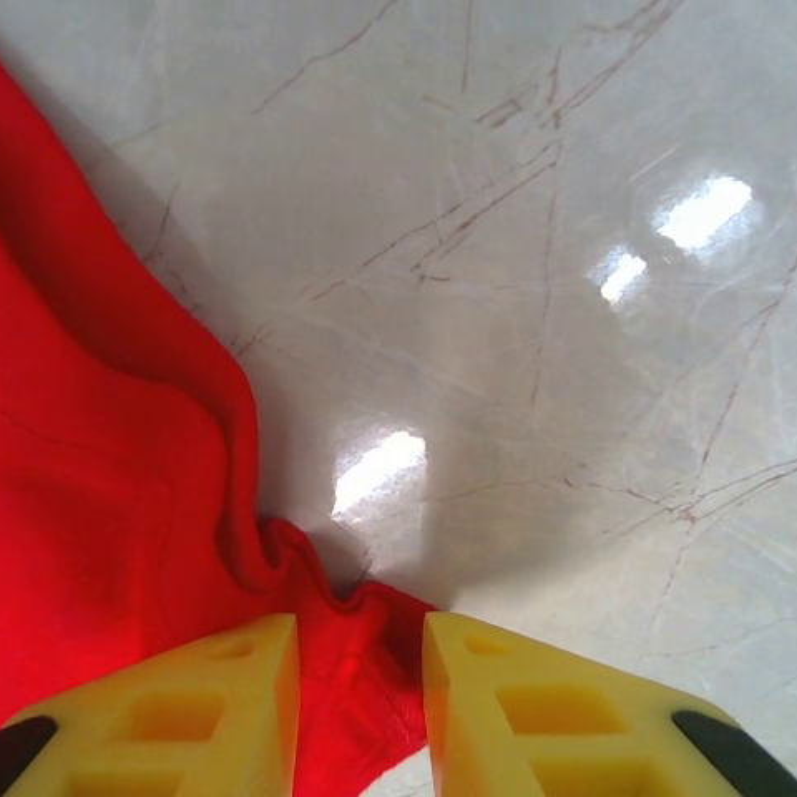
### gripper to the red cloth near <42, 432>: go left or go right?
Left.

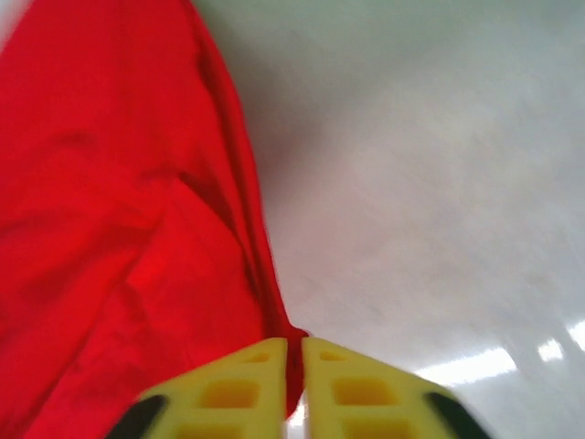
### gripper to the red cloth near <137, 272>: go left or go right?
Left.

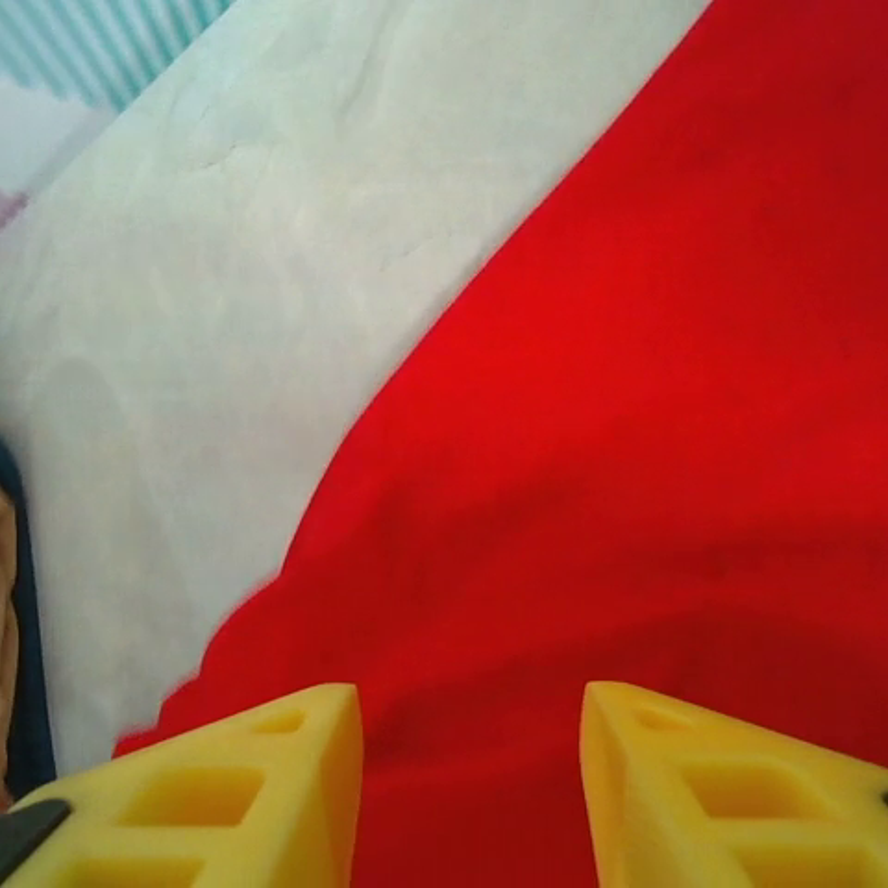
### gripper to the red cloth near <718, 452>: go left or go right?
Right.

